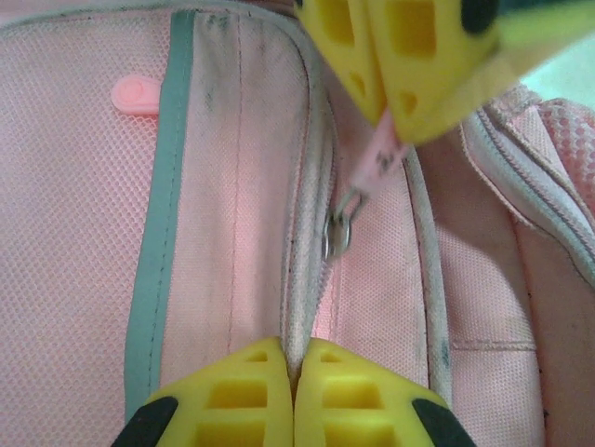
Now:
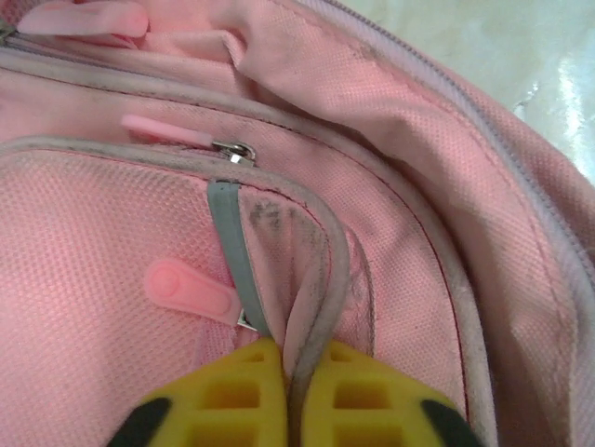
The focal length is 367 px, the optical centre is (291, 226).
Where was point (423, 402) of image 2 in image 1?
on the gripper
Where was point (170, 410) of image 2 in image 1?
on the gripper
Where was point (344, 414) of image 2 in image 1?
on the gripper
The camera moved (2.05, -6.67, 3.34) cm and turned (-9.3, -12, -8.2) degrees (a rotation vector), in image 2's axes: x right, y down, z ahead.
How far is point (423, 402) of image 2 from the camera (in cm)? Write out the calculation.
Match in image 1: it moves with the camera, so can't triangulate
Estimated depth ≈ 6.3 cm
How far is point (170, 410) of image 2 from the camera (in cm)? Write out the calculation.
Match in image 1: it moves with the camera, so can't triangulate
Estimated depth ≈ 6.1 cm
